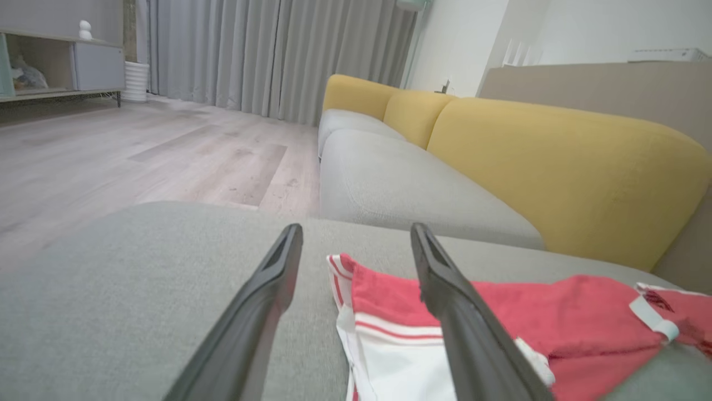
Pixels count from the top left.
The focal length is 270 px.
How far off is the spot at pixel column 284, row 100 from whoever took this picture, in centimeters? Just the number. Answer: 336
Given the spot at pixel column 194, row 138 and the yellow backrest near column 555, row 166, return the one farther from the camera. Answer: spot at pixel column 194, row 138
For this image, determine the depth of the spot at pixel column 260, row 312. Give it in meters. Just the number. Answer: 0.07
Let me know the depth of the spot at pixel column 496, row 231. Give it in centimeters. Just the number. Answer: 66
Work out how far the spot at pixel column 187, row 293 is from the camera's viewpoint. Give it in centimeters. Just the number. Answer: 23
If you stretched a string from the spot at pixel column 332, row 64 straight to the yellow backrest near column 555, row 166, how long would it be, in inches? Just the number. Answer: 123
